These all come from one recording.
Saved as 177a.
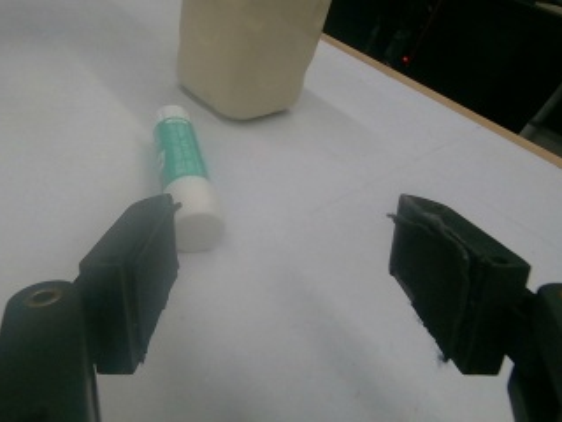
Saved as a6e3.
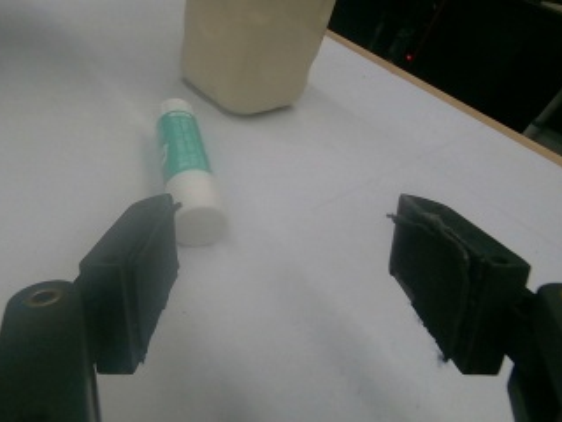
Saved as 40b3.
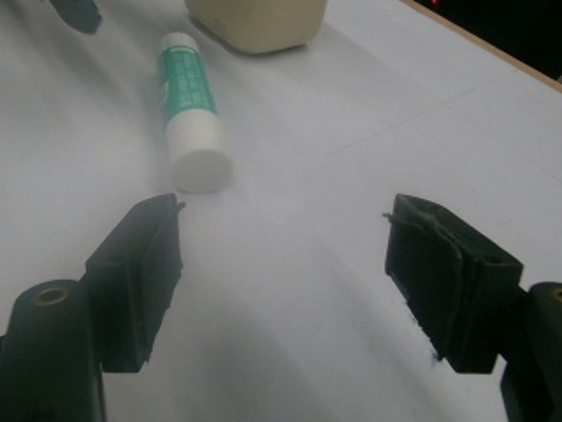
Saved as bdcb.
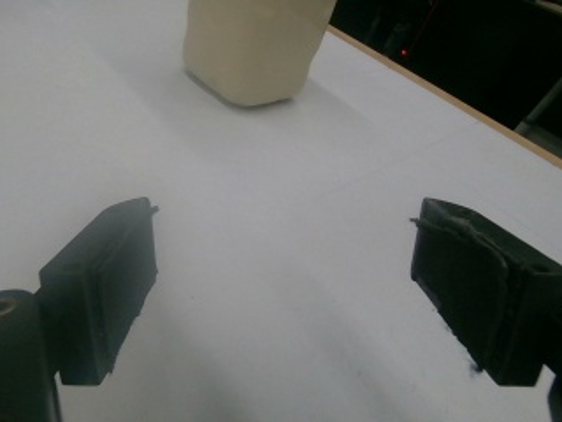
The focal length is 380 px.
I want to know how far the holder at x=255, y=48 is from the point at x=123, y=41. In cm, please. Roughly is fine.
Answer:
Roughly 13cm.
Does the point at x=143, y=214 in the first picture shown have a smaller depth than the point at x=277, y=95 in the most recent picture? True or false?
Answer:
True.
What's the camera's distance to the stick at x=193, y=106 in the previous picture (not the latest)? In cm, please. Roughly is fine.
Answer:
Roughly 16cm.
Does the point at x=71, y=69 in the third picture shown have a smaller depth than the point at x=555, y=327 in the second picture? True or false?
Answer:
False.
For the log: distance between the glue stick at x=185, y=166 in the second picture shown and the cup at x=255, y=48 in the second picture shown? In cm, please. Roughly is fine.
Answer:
Roughly 11cm.
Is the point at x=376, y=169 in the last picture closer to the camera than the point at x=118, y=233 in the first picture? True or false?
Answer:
False.
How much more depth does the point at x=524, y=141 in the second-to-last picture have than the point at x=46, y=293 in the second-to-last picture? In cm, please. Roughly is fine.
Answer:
Roughly 21cm.
